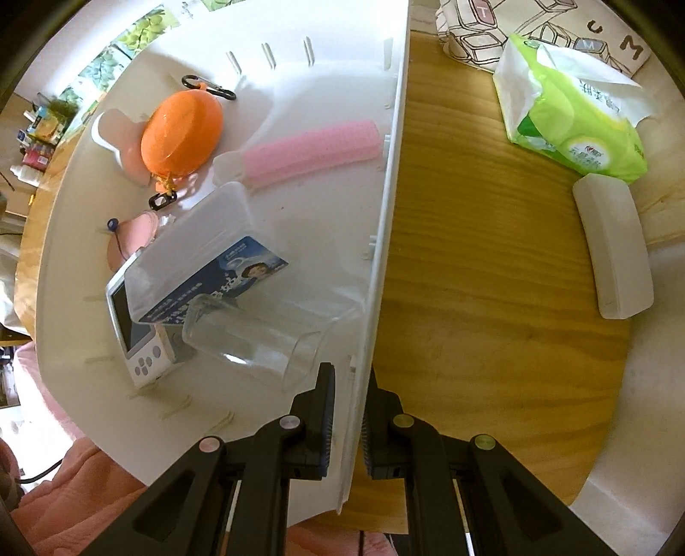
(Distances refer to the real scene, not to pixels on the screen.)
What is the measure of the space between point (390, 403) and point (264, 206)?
0.530 feet

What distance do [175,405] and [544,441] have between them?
0.326m

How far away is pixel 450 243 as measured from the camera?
0.582 ft

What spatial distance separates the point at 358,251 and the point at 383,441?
12.6 centimetres

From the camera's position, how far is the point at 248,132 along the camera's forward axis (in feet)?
0.620

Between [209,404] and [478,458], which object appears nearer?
[478,458]

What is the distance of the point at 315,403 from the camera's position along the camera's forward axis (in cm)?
9.3

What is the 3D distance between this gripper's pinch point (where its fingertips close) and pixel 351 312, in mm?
52

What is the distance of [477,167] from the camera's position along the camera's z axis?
0.177 meters

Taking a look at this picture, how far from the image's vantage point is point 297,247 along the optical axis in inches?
7.03

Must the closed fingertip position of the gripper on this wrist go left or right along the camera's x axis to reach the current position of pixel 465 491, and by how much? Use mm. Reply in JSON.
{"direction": "right", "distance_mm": 36}

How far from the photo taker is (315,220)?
0.179 meters

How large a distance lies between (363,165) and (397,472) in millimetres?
190

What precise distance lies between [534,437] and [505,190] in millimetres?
213

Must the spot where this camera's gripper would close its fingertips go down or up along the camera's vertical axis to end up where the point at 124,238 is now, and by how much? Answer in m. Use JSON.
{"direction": "up", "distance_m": 0.101}

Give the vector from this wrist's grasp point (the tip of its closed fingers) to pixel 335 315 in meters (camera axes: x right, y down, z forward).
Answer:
(-0.007, -0.027, 0.043)

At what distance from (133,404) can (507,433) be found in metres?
0.340

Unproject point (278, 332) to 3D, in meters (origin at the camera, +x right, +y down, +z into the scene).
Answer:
(-0.044, 0.021, 0.173)

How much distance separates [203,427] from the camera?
17.4cm

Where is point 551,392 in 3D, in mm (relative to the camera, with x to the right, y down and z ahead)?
(175, 77, 162)

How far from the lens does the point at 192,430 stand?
0.175m

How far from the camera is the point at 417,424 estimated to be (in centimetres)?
7.8

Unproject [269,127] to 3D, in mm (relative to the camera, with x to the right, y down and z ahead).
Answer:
(-66, -153, 187)

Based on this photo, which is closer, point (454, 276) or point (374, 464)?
point (374, 464)
